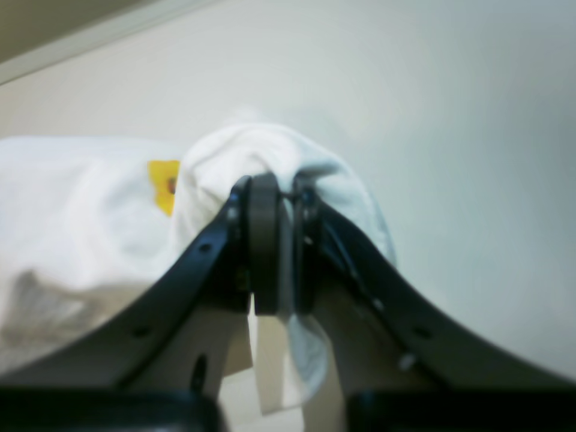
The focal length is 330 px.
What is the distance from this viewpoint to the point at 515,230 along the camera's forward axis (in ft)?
0.774

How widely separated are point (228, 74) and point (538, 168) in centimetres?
32.4

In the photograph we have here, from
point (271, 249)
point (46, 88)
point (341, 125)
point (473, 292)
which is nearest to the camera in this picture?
point (271, 249)

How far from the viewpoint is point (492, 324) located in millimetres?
211

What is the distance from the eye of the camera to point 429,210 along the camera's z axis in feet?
0.843

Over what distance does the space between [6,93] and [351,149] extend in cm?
49.8

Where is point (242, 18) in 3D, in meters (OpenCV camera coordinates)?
(-0.059, -0.262, 0.436)

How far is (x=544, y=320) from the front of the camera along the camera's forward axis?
0.206 m

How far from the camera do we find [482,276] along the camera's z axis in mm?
226

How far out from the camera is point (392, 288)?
0.069m

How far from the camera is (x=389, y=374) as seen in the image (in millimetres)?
59

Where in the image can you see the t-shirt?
(49, 198)

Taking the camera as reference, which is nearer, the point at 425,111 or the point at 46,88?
the point at 425,111

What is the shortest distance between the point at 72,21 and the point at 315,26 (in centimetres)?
38.1

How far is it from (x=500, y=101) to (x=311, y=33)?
0.730 feet

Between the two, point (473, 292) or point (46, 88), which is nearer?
point (473, 292)

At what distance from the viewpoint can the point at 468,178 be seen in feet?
0.860

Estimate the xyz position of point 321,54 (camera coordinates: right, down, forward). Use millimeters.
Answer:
(38, -181, 368)
